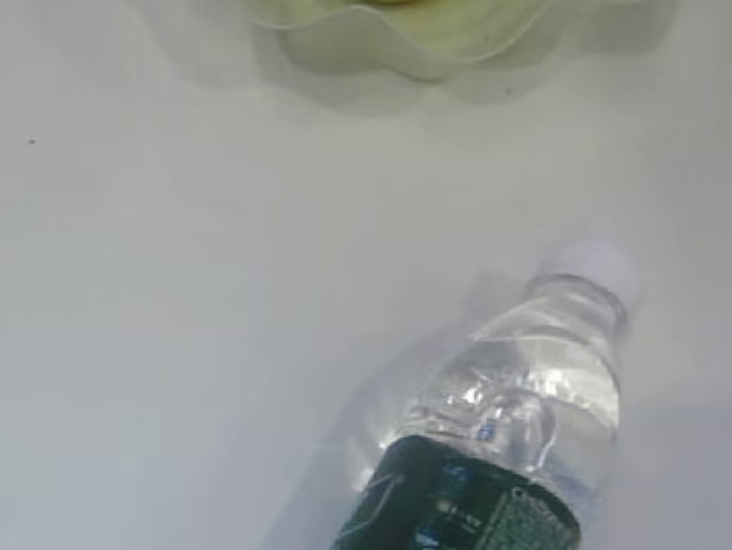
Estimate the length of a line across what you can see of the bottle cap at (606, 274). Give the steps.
Physical size ≈ 2.8 cm
Opposite edges: (556, 254), (641, 289)
Size in the image = √((641 - 556)² + (289 - 254)²) = 92 px
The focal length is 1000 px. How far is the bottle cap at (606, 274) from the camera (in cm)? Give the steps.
Depth = focal length · physical size / size in the image = 1000 · 2.8 / 92 = 30.4 cm
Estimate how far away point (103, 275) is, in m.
0.371
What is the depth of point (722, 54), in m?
0.418
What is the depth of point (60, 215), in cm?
38.6
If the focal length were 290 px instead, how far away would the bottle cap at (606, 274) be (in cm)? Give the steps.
Depth = focal length · physical size / size in the image = 290 · 2.8 / 92 = 8.8 cm
